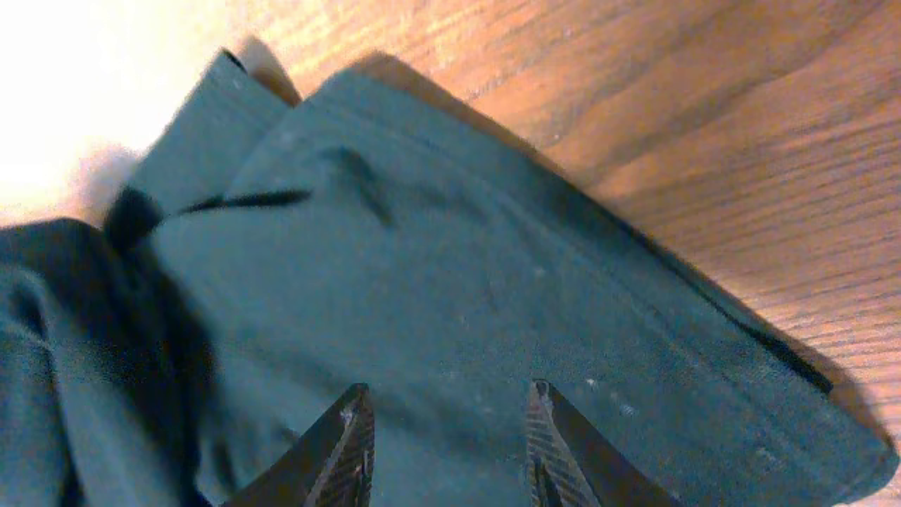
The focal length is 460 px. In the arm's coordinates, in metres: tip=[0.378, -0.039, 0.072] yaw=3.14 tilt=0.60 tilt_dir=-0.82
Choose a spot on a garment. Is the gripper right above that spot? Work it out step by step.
Garment: pixel (339, 247)
Where the gripper would land: (541, 345)
Gap right in the picture ≈ -0.094 m
Gap up in the picture ≈ 0.036 m
Picture right, in the arm's axes = (cos(yaw), sin(yaw)) = (cos(3.14), sin(3.14)) = (-1.000, 0.002)
Picture up, in the arm's axes = (-sin(yaw), cos(yaw)) = (-0.002, -1.000)
Move = gap right * picture right + gap up * picture up = -0.094 * (-1.000, 0.002) + 0.036 * (-0.002, -1.000) = (0.094, -0.036) m
Target = tip + move = (0.378, -0.039) + (0.094, -0.036) = (0.472, -0.075) m
Length of the move = sqrt(0.094^2 + (-0.036)^2) = 0.101 m
Lined up (within 0.02 m)? 0.101 >= 0.02, so no
